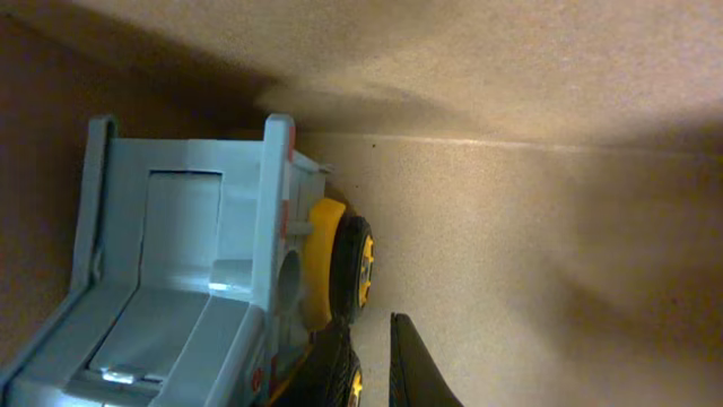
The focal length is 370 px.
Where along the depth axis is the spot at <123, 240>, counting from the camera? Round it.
9 cm
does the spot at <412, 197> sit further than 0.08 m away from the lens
yes
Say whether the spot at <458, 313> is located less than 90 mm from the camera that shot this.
no
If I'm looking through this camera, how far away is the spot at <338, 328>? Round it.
8 cm
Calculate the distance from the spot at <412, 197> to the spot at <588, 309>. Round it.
7 cm
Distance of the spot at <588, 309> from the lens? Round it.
12 cm
